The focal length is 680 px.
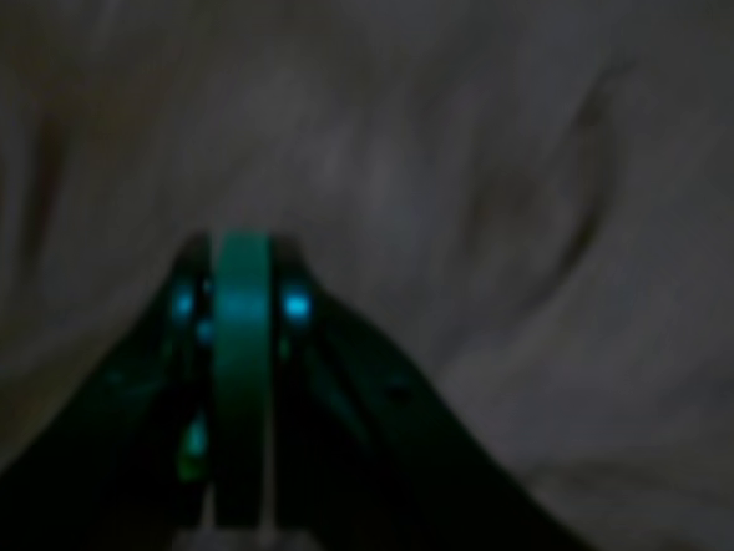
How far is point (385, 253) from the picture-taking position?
172mm

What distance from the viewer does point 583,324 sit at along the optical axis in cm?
17.7

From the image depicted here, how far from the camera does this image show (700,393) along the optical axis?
0.593 ft

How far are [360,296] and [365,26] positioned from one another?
6.3cm

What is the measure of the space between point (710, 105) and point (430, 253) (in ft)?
0.23

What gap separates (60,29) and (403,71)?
83mm

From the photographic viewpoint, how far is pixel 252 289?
0.290 ft

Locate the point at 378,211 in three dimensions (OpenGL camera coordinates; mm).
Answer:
(2, 15, -171)

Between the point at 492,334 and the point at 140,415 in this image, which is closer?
the point at 140,415

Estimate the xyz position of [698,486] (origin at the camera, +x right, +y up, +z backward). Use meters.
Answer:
(0.082, -0.054, -0.183)

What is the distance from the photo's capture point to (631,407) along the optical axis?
7.07 inches

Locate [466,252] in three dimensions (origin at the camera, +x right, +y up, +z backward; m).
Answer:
(0.023, 0.005, -0.173)

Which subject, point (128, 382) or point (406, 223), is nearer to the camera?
point (128, 382)

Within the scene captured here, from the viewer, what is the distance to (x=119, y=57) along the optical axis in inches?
6.42

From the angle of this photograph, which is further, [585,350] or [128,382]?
[585,350]

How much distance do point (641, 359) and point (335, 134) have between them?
0.09 meters

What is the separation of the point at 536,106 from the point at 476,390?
2.73 inches

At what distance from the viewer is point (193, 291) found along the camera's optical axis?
90 mm

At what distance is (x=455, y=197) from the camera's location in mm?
172

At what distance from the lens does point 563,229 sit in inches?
6.86

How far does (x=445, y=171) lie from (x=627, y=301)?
54mm
